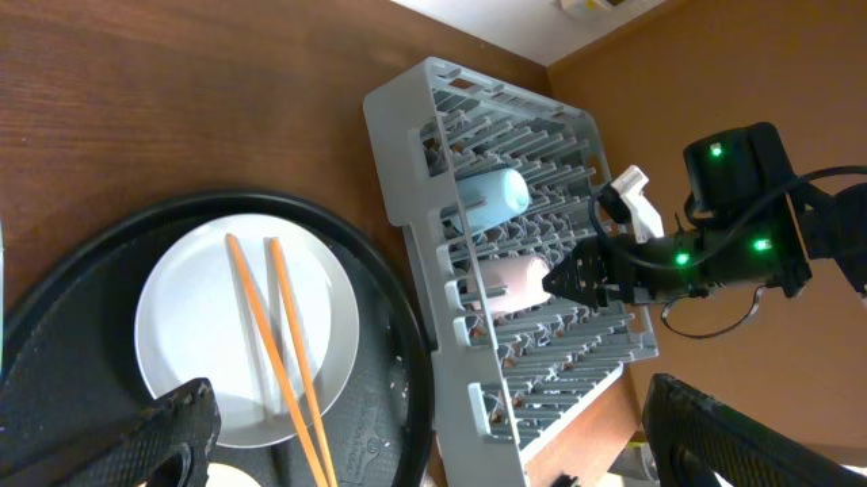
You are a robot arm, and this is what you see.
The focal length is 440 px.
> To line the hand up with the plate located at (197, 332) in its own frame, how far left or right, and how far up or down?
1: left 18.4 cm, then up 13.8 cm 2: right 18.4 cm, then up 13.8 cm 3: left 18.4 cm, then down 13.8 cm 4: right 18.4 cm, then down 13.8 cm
3
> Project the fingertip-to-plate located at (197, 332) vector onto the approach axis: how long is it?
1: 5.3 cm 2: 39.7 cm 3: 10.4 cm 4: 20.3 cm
4
